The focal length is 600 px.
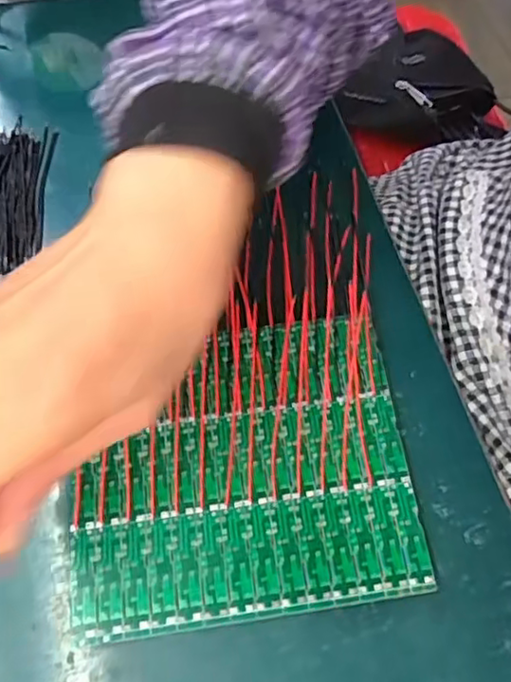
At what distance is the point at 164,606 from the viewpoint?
0.871 feet

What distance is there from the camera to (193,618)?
0.264 m

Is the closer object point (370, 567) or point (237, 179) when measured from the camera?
point (237, 179)

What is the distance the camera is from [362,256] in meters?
0.326

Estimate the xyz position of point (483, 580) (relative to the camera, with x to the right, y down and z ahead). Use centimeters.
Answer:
(10.0, 10.3, 28.1)

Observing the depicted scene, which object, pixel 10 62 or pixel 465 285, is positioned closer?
pixel 465 285

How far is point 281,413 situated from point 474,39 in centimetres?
119.4

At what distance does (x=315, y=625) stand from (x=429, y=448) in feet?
0.308

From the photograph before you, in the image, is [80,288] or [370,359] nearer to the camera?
[80,288]

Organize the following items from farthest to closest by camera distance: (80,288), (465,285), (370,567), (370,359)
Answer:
(465,285) → (370,359) → (370,567) → (80,288)

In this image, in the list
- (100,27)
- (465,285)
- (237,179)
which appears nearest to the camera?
(237,179)

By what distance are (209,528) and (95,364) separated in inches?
5.09

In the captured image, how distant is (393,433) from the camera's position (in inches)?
11.39

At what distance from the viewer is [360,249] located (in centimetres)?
32.8

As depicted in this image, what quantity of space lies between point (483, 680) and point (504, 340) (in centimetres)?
17.5

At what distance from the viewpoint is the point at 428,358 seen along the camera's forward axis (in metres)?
0.319

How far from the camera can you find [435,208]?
415 mm

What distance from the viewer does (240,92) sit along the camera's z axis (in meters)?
0.219

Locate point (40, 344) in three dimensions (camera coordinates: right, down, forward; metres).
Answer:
(-0.060, 0.000, 0.170)

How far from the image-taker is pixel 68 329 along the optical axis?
0.173m

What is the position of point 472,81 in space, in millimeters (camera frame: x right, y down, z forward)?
(226, -271, 598)

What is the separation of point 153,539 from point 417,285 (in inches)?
8.83

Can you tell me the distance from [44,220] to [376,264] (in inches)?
7.45
